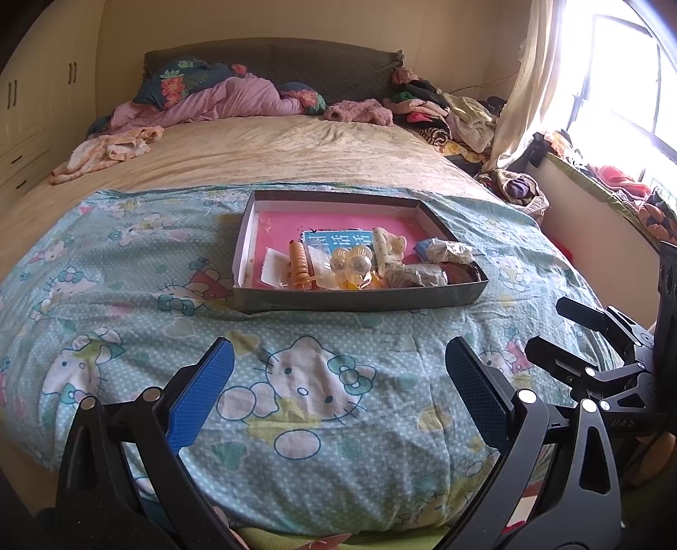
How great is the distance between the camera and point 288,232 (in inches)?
14.61

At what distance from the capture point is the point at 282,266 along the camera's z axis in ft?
0.96

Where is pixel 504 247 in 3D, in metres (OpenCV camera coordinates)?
(0.318, -0.043, 0.425)

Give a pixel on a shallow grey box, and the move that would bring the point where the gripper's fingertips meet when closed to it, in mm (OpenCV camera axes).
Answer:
(339,303), offset (1, -2, 127)

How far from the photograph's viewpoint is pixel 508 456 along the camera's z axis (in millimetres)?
41

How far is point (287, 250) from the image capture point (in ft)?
1.11

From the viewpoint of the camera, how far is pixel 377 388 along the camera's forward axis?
0.22 metres

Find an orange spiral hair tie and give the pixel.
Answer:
[299, 265]

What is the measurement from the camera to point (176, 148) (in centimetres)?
70.5

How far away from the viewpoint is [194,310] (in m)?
0.23

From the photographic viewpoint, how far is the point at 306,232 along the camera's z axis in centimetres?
37.8

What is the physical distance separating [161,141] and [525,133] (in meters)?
2.13

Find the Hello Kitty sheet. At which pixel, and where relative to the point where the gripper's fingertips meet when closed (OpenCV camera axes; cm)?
[127, 296], offset (-23.2, -0.5, 8.7)

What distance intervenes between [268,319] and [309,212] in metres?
0.23

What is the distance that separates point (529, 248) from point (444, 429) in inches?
17.06

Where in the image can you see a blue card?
(334,241)

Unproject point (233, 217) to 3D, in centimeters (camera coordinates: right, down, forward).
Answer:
(-16.4, -8.3, 38.1)

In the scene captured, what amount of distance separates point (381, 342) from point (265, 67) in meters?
2.08

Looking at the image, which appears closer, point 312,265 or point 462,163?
point 312,265

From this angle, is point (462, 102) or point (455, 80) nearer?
point (462, 102)

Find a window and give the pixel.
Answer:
(626,85)
